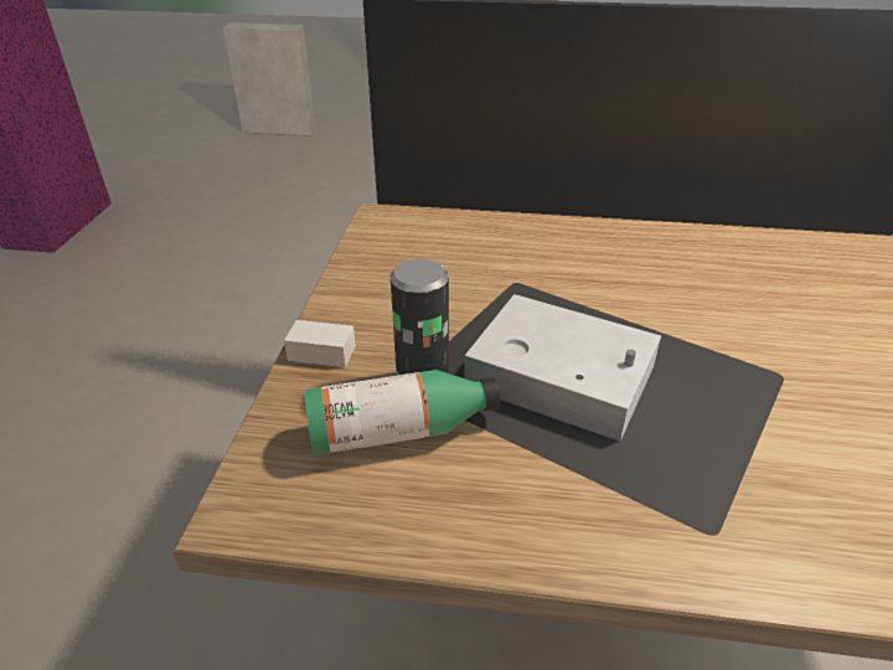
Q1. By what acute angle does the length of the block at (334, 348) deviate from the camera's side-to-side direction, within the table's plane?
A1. approx. 10 deg

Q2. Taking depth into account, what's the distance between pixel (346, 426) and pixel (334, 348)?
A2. approx. 14cm

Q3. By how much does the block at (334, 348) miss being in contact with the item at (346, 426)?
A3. approx. 8cm

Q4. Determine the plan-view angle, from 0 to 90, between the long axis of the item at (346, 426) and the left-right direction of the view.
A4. approx. 13 deg

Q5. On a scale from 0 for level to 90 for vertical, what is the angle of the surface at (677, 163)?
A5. approx. 90 deg

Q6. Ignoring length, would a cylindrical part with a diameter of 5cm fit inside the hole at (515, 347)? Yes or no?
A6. no

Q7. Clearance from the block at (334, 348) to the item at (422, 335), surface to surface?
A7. approx. 6cm

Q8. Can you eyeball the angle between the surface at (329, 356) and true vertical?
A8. approx. 0 deg

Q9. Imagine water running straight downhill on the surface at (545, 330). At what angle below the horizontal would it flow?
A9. approx. 0 deg

